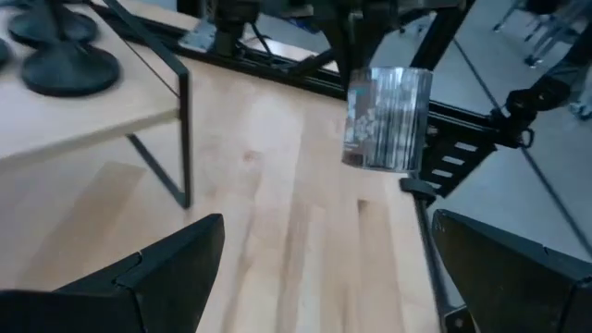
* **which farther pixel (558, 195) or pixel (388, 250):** Pixel (558, 195).
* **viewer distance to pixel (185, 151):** 28.0 centimetres.
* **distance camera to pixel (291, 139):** 48.3 centimetres.
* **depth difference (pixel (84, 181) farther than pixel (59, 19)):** 8.4 centimetres.
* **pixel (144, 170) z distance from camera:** 37.2 centimetres.
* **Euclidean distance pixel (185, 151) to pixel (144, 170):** 12.7 centimetres.
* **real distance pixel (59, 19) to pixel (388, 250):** 41.7 centimetres.
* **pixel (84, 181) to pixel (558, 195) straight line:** 263.4 centimetres.
